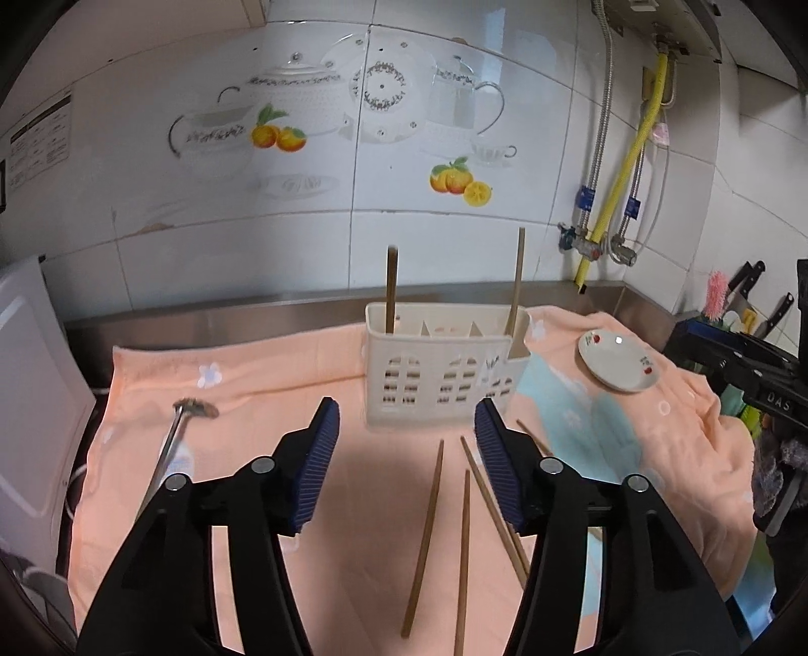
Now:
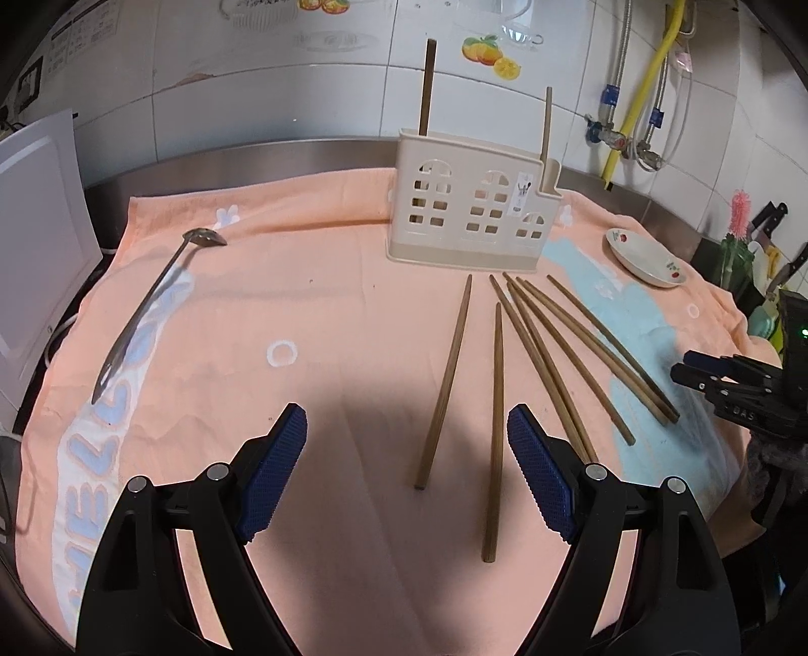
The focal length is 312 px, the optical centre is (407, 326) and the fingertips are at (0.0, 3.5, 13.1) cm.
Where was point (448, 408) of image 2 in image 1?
[424, 576]
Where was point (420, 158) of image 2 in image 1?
[388, 353]
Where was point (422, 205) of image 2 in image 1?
[394, 389]
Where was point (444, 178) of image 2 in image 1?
[413, 367]
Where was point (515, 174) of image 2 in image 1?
[483, 353]
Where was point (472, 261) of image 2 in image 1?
[444, 424]
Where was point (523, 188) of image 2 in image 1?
[491, 362]
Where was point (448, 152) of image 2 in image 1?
[416, 347]
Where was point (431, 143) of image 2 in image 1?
[398, 341]
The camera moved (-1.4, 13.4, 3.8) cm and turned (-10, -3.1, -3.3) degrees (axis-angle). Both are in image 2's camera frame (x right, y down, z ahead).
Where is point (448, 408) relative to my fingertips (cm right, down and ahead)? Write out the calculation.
Match in image 1: (424, 576)
Lens distortion: too large to triangulate
Estimated depth ≈ 21.4 cm
Right of the camera ≈ 3.0 cm
Down from the camera ≈ 5.8 cm
From the fingertips = (right, down, depth) - fingertips = (3.0, 5.8, 21.4) - (0.0, 3.5, 13.1) = (3.0, 2.3, 8.3) cm
Between the fingers? no
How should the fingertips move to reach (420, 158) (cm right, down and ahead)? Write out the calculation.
Match in image 1: (388, 353)
Lens distortion: too large to triangulate
Estimated depth ≈ 26.7 cm
Right of the camera ≈ 1.3 cm
Down from the camera ≈ -16.1 cm
From the fingertips = (right, down, depth) - fingertips = (1.3, -16.1, 26.7) - (0.0, 3.5, 13.1) = (1.3, -19.6, 13.6) cm
Between the fingers? no
